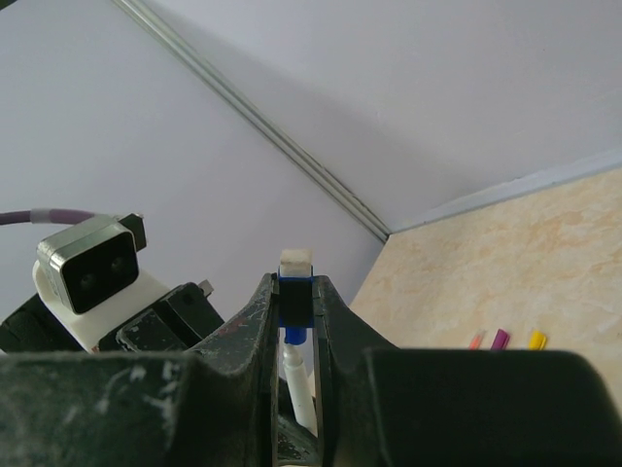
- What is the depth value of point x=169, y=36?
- 85.6 centimetres.
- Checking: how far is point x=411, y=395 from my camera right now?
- 3.3 centimetres.
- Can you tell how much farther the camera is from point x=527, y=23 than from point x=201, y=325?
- 26.5 centimetres.
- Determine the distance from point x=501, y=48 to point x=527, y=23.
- 4.3 centimetres.
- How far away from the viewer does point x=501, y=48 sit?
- 52.0 centimetres.
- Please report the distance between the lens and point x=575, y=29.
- 45.9 centimetres.
